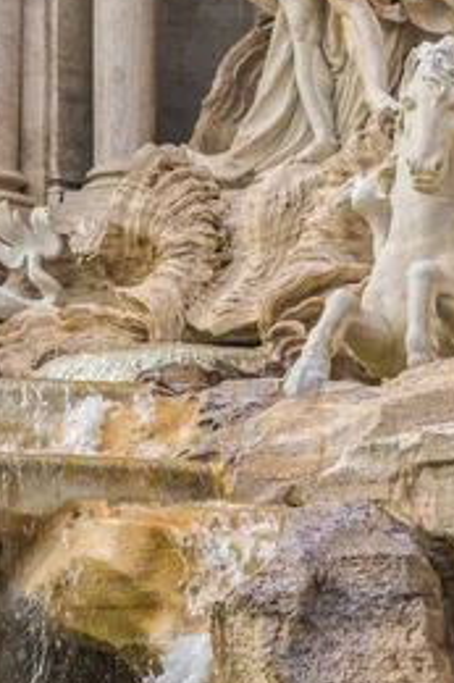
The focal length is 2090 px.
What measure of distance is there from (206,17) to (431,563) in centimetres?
1053

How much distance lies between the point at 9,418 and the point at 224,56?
673cm

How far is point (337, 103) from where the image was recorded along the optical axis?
44.8 ft

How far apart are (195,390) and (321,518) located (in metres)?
3.77

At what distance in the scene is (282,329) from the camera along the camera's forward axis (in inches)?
461

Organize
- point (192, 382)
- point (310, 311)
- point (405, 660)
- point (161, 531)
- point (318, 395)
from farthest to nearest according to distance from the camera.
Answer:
point (310, 311) → point (192, 382) → point (318, 395) → point (161, 531) → point (405, 660)

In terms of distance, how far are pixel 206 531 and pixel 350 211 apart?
5767 millimetres

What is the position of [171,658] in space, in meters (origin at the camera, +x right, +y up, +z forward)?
(-0.17, -1.00, 6.66)

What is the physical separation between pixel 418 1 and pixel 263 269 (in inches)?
96.4

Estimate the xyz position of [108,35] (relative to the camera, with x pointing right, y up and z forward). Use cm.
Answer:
(-83, 214, 1458)

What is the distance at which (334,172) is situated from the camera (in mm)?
12755

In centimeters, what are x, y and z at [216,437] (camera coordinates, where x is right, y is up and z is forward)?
(-4, -38, 823)

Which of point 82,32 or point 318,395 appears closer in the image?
point 318,395

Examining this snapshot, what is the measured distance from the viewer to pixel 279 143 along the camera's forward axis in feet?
45.1

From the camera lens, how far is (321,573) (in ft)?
18.9

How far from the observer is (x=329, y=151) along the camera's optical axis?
43.8ft

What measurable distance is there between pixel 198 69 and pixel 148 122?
151 cm

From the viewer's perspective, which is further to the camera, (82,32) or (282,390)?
(82,32)

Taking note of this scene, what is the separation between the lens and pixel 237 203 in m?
13.2

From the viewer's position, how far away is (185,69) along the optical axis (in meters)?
15.9

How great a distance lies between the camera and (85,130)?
15031mm

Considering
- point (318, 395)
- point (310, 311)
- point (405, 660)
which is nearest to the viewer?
point (405, 660)
